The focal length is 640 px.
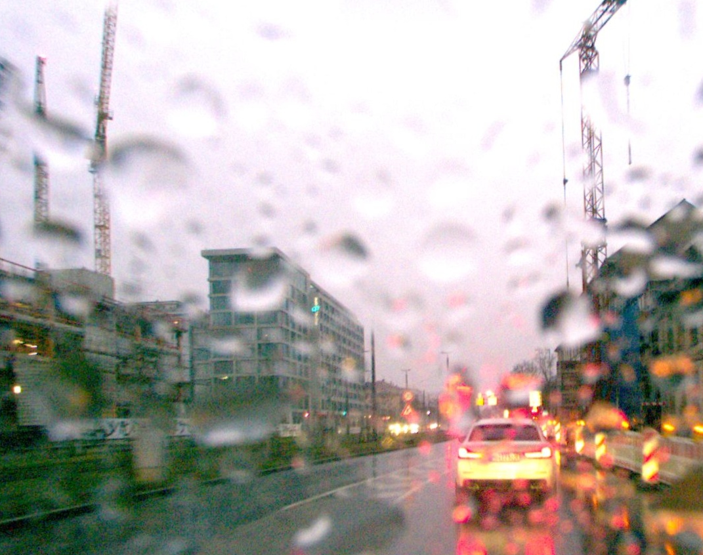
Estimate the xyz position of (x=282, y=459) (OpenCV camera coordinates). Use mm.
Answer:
(-2329, 6243, 22123)

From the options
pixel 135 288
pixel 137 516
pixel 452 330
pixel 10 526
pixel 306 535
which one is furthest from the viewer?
pixel 452 330

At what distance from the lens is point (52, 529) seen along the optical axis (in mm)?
9879

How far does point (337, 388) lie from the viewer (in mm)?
37155

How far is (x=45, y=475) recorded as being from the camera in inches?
842

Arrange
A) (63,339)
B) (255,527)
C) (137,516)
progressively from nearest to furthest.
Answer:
(255,527) → (137,516) → (63,339)

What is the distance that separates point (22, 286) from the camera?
226ft

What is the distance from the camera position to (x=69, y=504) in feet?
35.3

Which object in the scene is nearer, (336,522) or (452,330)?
(336,522)

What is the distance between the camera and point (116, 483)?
14740mm

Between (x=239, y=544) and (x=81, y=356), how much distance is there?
74.5m

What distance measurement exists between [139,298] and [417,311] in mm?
18138

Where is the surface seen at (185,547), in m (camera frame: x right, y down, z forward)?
(-1.77, 2.87, 6.85)

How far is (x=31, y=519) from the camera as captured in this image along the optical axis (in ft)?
31.9

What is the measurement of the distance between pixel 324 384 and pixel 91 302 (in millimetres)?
48880

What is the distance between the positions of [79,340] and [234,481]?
66.8m

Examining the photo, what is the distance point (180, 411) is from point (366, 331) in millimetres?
53458

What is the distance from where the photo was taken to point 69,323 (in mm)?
77250

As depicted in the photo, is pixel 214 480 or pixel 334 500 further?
pixel 214 480

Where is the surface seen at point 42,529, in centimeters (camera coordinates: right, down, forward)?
(-468, 388, 1024)

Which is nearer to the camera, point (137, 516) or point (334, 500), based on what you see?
point (334, 500)

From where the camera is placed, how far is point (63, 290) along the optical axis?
74.3 meters

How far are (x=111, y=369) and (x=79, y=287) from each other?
10004 millimetres
